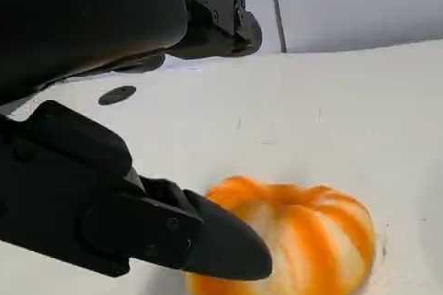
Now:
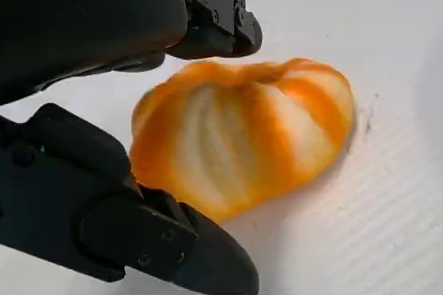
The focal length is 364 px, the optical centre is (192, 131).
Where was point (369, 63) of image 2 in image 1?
[376, 196]
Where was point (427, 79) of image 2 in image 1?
[427, 216]
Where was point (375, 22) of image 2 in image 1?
[375, 160]
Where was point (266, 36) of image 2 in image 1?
[281, 158]
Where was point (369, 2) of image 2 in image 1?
[367, 142]
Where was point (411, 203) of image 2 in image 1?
out of view
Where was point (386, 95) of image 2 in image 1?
[395, 225]
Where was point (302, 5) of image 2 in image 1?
[310, 135]
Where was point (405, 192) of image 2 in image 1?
out of view
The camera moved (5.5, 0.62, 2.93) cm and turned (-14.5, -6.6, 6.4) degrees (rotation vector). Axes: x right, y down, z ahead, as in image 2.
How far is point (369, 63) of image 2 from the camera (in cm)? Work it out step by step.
Same point in image 1: (376, 196)
Lens distortion: small
Corrected for the turn = (376, 196) rotated by (14.5, 6.6, -6.4) degrees = (432, 80)
Parallax in x = 432 − 369 = 63 px
Pixels from centre = 432 − 192 = 240 px
Depth = (focal length × move right − pixels from centre × move ahead) ÷ parallax = (364 × 5.5 − 240 × 2.93) ÷ 63 = (2002 − 703.2) ÷ 63 = 1298.8 ÷ 63 = 20.6 cm
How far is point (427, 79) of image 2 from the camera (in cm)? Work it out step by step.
Same point in image 1: (427, 216)
Lens distortion: small
Corrected for the turn = (427, 216) rotated by (14.5, 6.6, -6.4) degrees = (490, 95)
Parallax in x = 490 − 427 = 63 px
Pixels from centre = 490 − 192 = 298 px
Depth = (focal length × move right − pixels from centre × move ahead) ÷ parallax = (364 × 5.5 − 298 × 2.93) ÷ 63 = (2002 − 873.14) ÷ 63 = 1128.86 ÷ 63 = 17.9 cm
